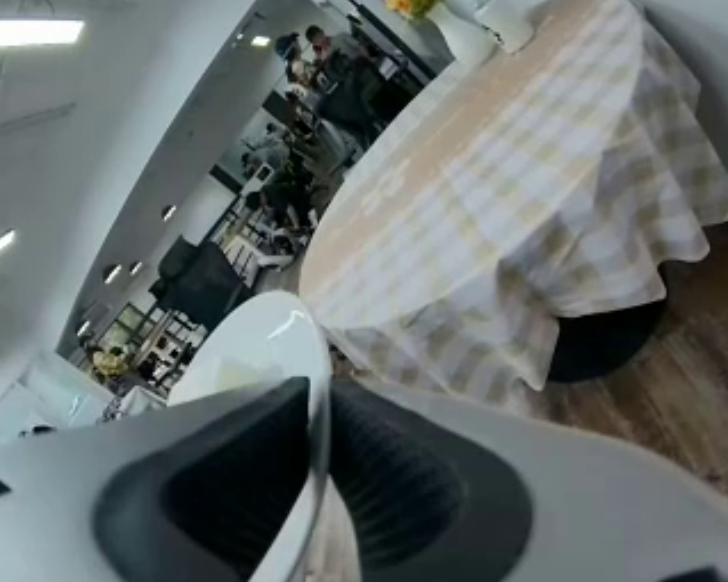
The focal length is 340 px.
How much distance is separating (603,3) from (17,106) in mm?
4220

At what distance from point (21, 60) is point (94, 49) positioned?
97.0cm

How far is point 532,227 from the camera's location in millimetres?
372

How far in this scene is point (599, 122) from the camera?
350 millimetres

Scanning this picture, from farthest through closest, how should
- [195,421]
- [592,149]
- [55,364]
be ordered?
[55,364] → [592,149] → [195,421]

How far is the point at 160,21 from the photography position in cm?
240.6

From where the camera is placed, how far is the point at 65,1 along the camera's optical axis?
59.47 inches

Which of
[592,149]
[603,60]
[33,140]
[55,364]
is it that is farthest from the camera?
[55,364]

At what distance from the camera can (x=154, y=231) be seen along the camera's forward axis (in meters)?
4.16

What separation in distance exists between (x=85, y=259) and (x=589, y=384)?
5.36m

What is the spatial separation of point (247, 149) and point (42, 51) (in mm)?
2724

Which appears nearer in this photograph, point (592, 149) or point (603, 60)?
point (592, 149)

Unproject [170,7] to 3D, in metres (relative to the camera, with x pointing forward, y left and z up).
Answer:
(2.339, 1.927, 2.791)

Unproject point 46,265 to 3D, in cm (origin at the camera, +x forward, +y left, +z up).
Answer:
(373.4, 449.7, 11.6)

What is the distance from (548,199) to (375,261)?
1.099 ft

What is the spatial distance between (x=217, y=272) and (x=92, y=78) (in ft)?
10.27

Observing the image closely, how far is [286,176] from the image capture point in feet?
14.35

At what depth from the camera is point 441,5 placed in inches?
26.66

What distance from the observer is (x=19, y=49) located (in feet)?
4.88

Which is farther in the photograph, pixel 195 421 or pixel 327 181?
pixel 327 181

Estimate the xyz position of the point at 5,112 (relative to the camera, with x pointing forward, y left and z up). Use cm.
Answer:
(187.8, 335.2, 147.9)

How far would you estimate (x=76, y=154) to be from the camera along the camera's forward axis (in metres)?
3.04

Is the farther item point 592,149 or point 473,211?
point 473,211
